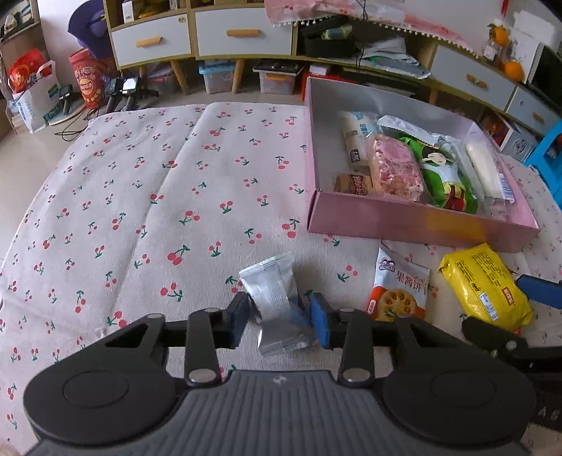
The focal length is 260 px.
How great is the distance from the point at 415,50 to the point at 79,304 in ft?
4.106

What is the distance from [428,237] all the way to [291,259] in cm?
11.6

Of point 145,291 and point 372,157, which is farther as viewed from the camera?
point 372,157

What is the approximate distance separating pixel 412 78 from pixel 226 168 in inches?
37.35

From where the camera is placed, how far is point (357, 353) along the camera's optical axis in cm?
6.9

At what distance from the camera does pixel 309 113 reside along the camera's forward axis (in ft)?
0.676

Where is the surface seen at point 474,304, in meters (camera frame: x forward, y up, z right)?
(0.138, -0.045, 0.134)

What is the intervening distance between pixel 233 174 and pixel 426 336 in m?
0.196

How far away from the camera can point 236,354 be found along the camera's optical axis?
141 mm

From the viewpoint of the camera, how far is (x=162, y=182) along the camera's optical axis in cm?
21.8

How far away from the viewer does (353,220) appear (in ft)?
0.567

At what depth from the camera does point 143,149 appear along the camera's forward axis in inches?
9.74

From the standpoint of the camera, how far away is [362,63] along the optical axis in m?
0.755

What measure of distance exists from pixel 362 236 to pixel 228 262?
0.325 feet

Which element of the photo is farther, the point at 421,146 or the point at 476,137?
the point at 476,137

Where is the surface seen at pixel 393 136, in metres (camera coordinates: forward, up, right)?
(0.226, 0.101, 0.113)

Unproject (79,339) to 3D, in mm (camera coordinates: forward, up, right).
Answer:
(134, -71, -141)

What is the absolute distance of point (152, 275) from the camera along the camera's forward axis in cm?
16.7

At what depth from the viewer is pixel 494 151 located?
22.7 cm

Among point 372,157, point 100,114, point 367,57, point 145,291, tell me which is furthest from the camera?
point 100,114

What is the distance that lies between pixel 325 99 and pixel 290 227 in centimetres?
17.8

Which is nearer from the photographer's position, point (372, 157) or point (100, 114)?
point (372, 157)

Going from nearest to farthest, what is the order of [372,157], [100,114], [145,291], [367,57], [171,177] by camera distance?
[145,291] < [372,157] < [171,177] < [367,57] < [100,114]
